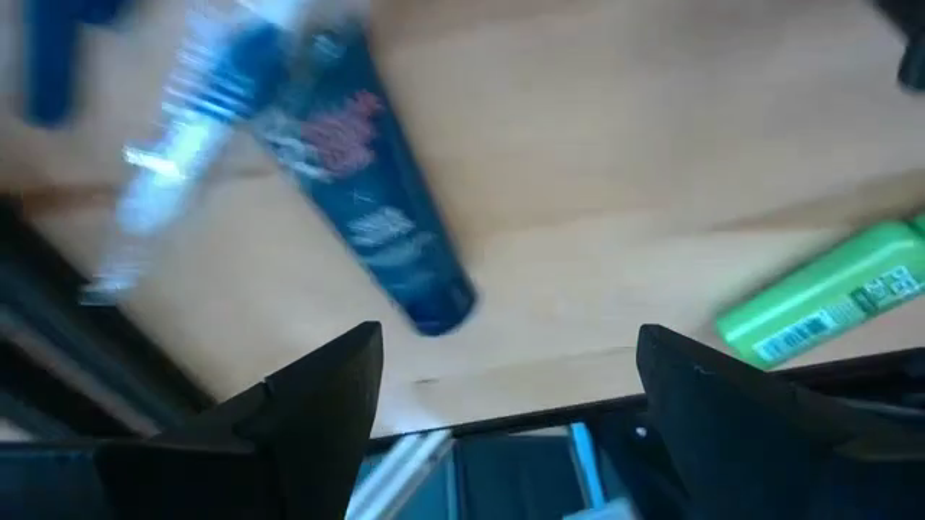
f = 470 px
1. If a tool must reach the green bottle @ x=831, y=295 from the side facing the dark blue tube, is that left or right, from the camera's view?
Left
2. Would the green bottle @ x=831, y=295 mostly fit inside a crop of the image's right half?
Yes
3. In a 180-degree rotated copy of this photo, is the gripper to the right of the dark blue tube?
No
